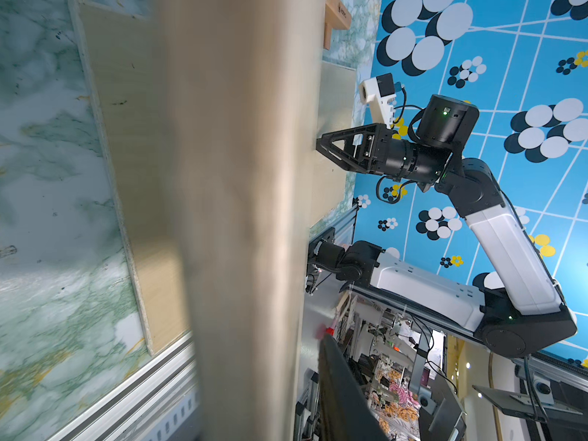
Measured from the camera, the farther of the spot at pixel (12, 202) and the spot at pixel (499, 196) is the spot at pixel (499, 196).
The camera's distance to the spot at pixel (340, 185) comes out to sixty-six centimetres.
As the crow flies, the spot at pixel (12, 202) to the spot at pixel (499, 196) is fifty-three centimetres.
For the spot at pixel (531, 122) versus the spot at pixel (173, 318), the deeper object is the spot at pixel (531, 122).
The spot at pixel (126, 96) has a depth from the camera of nineteen centimetres.
The camera sees the spot at pixel (471, 252) at a depth of seventy-five centimetres.
The distance of the spot at pixel (126, 96) from the spot at pixel (173, 318) is about twenty-two centimetres.
Between the spot at pixel (340, 185) and the spot at pixel (471, 252), the distance is forty-five centimetres.
